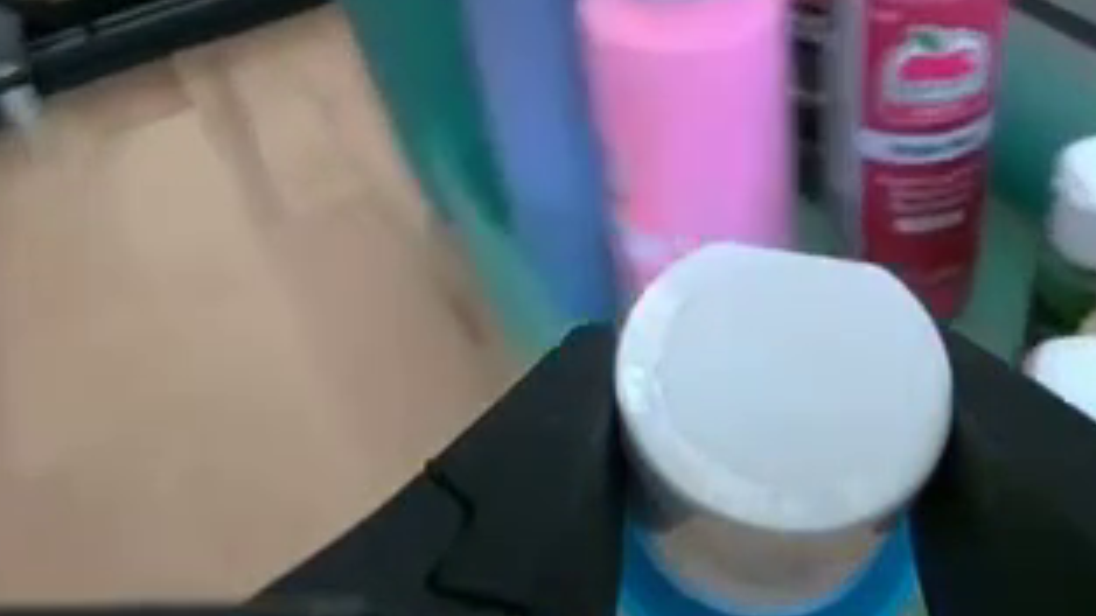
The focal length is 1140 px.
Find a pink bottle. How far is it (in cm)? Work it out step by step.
Location: (684, 12)
Edge pixels: (589, 90), (789, 55)
Size in the image = sqrt((789 - 589)**2 + (90 - 55)**2) = 203 px
Real size ~ 4.8 cm
Depth = focal length * real size / size in the image = 1140 * 4.8 / 203 = 27.0 cm
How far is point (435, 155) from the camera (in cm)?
37.1
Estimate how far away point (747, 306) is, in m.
0.096
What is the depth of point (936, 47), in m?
0.301
